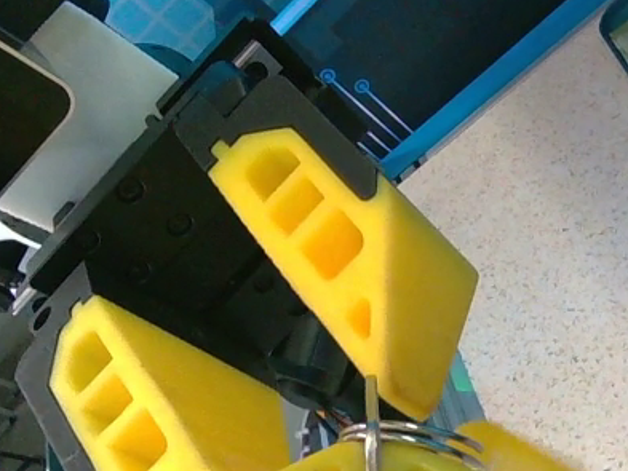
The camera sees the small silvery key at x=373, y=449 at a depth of 7.9 cm.
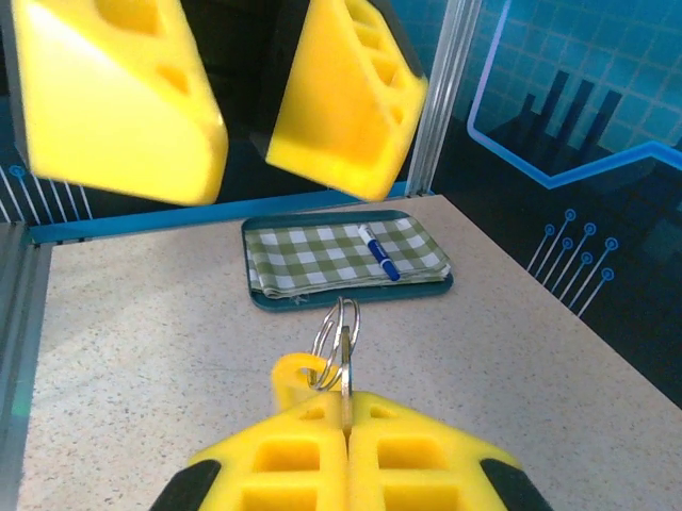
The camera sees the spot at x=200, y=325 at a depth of 52.9 cm.
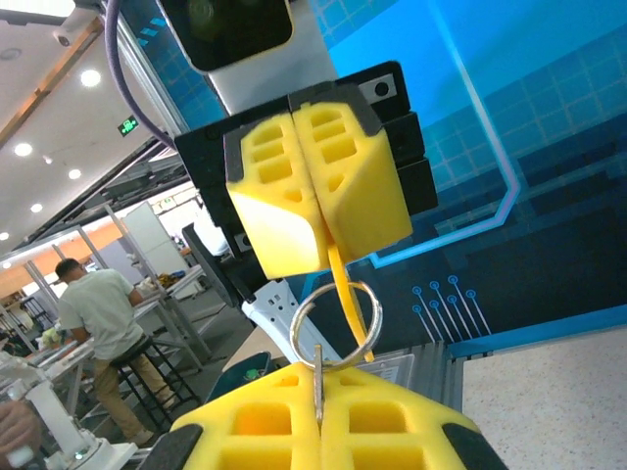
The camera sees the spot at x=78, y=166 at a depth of 422.4 cm.
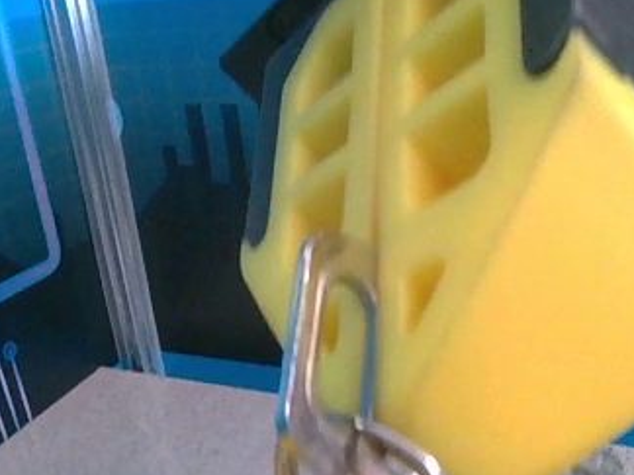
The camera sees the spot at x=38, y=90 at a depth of 80.0 cm.
